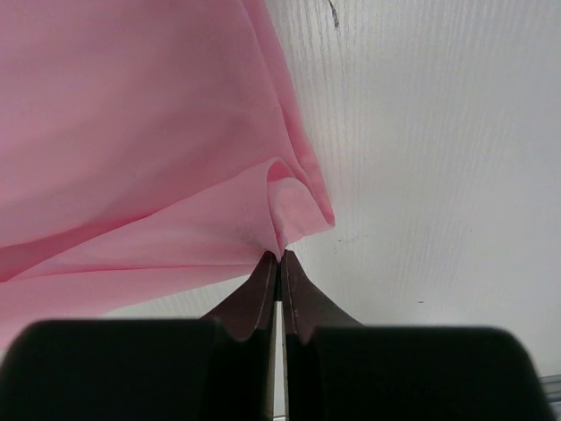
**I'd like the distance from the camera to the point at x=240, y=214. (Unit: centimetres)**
20.6 centimetres.

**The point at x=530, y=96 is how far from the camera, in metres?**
0.198 metres.

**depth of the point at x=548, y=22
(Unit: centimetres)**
17.5 centimetres.

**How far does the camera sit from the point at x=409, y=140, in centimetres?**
20.8 centimetres.

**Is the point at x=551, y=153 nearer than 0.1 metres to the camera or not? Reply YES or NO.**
NO.

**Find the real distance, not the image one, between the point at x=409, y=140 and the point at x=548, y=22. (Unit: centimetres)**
8.5 centimetres.

